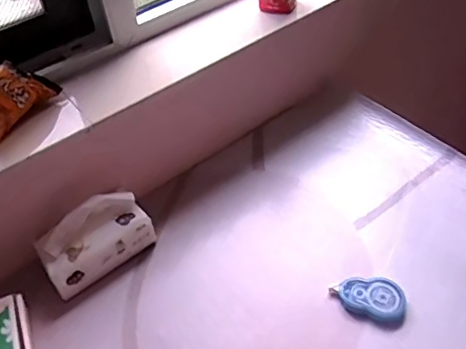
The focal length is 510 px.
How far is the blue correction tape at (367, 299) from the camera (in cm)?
67.8
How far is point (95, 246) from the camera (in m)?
0.707
